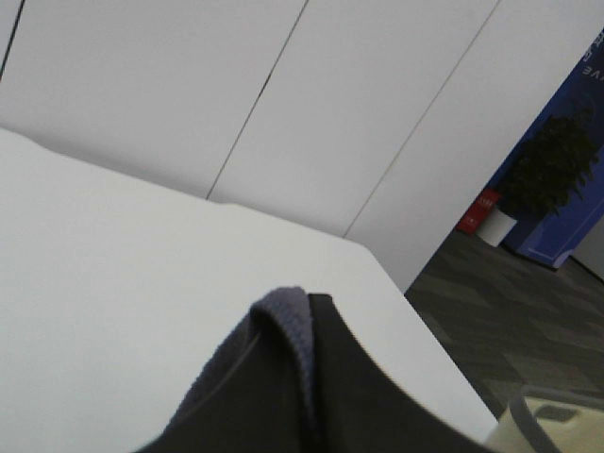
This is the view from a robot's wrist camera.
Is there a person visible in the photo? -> No, there is no person visible in the photo.
How far back from the lens is the spot at pixel (279,327)? Don't use digits. -> Ten centimetres.
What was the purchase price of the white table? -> The photo cannot tell its price.
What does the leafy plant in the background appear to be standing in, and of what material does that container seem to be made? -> It appears to stand in a white pot that seems to be made of plastic or ceramic.
Check whether the distance from the camera to point (51,235) is below 30 centimetres. -> No.
Is the distance from the camera to point (447,40) greater than the distance to point (465,336)? -> No.
Work out which of point (498,360) and point (394,125) is closer to the camera. -> Point (394,125).
